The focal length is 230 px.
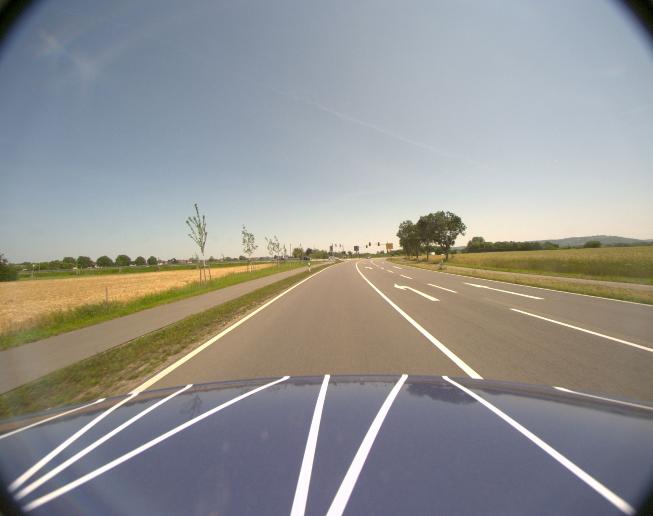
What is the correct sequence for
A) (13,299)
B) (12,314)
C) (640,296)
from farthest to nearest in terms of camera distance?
(13,299)
(12,314)
(640,296)

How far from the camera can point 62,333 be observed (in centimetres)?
751

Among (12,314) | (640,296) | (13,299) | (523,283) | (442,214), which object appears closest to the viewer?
(640,296)

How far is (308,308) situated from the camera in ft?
24.4

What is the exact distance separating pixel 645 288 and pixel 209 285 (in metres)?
25.4

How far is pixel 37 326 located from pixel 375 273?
19559mm

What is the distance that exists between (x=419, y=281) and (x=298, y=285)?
7.42 metres

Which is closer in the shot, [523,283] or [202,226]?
[523,283]

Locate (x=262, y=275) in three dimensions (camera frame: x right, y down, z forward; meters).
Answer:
(-7.73, 1.71, 27.33)

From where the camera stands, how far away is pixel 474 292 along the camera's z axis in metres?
9.95

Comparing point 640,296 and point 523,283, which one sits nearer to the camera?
point 640,296

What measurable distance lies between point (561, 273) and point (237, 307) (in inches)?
900

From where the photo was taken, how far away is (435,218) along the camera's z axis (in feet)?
133

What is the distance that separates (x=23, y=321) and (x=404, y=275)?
19.9 m

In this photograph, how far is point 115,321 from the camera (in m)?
8.78

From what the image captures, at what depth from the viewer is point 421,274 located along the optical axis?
770 inches

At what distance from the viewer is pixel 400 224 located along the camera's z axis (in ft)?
230

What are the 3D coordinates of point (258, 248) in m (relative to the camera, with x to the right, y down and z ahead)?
(-8.49, -1.54, 28.08)

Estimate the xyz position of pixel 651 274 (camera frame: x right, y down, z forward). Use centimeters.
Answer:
(1722, 72, 1218)

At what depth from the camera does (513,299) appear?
27.1 feet

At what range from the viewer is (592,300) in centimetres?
786

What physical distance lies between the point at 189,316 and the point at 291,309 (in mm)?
4471

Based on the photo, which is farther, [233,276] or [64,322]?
[233,276]
